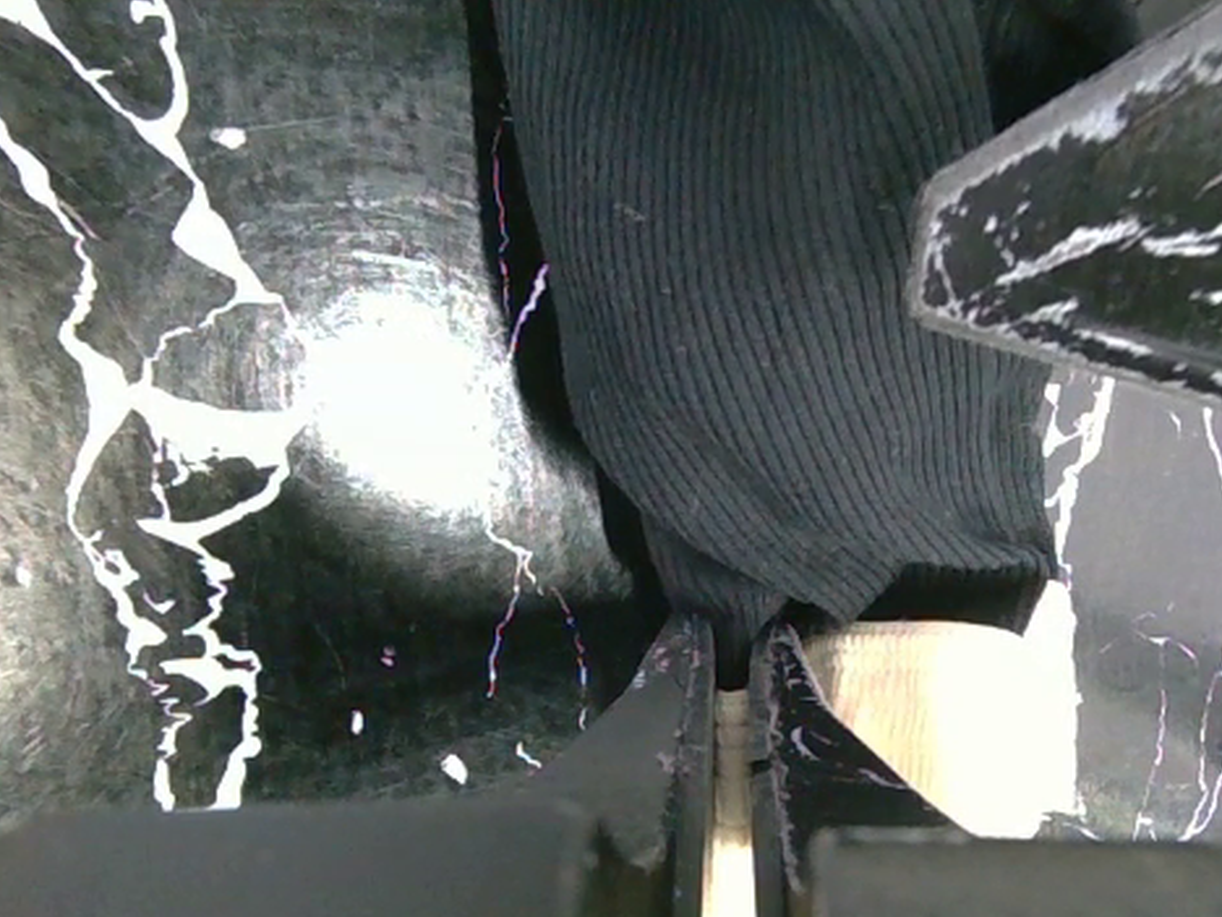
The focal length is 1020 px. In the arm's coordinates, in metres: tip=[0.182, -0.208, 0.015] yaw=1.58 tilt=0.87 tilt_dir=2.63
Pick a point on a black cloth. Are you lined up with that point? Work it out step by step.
Black cloth: at (745, 64)
Spot straight below the gripper: (740, 651)
Offset right in the image ~ -0.017 m
Offset up in the image ~ 0.072 m
Image right, in the arm's axes = (cos(yaw), sin(yaw)) = (cos(1.58), sin(1.58)) = (-0.009, 1.000)
Image up, in the arm's axes = (-sin(yaw), cos(yaw)) = (-1.000, -0.009)
Move = offset right * image right + offset up * image up = -0.017 * (-0.009, 1.000) + 0.072 * (-1.000, -0.009) = (-0.072, -0.018) m
Target = tip + move = (0.182, -0.208) + (-0.072, -0.018) = (0.110, -0.226) m
Distance to move = sqrt((-0.072)**2 + (-0.018)**2) = 0.074 m
Lined up (within 0.02 m)? 0.074 >= 0.02, so no
